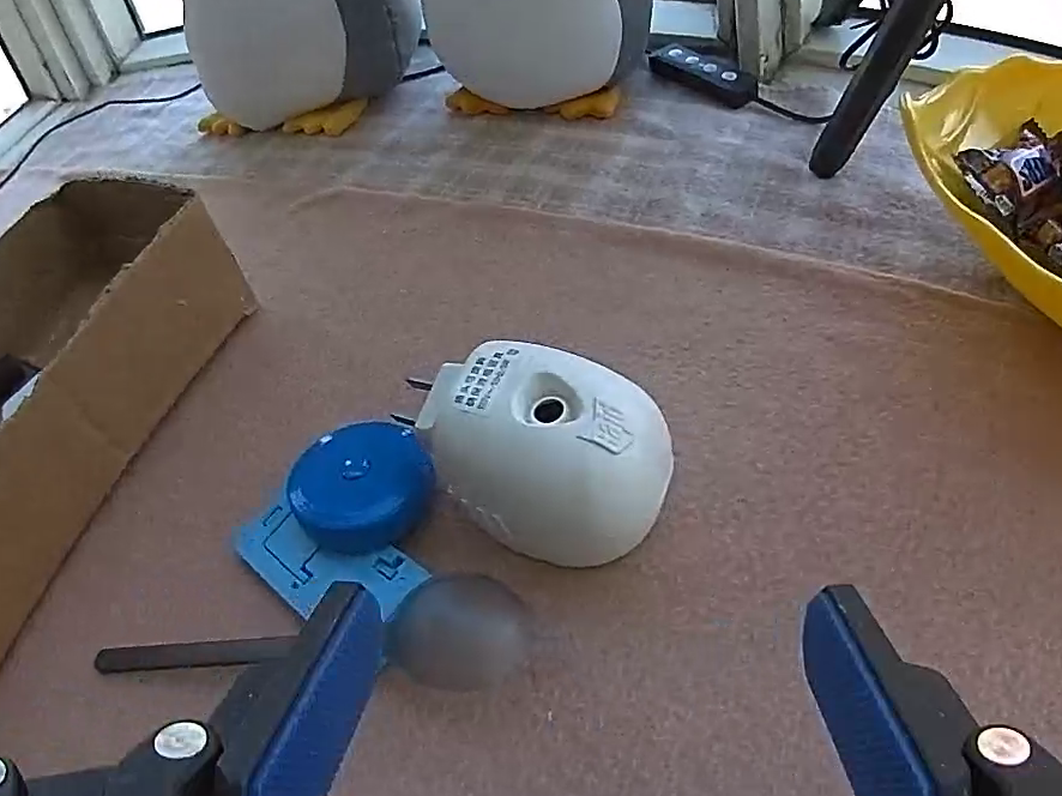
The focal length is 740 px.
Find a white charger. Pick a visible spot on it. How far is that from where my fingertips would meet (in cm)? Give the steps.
Where the fingertips would meet: pixel (596, 603), depth ≈ 12.9 cm
White charger: pixel (549, 446), depth ≈ 19.0 cm
Ahead = object depth - fingertip depth = 19.0 - 12.9 = 6.1 cm
Right of the fingertips ≈ -1.1 cm
Down from the fingertips ≈ -2.4 cm
Distance = sqrt(ahead^2 + right^2 + down^2) = sqrt(6.1^2 + (-1.1)^2 + (-2.4)^2) = 6.6 cm
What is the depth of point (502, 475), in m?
0.192
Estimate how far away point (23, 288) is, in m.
0.331
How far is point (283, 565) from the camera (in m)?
0.227
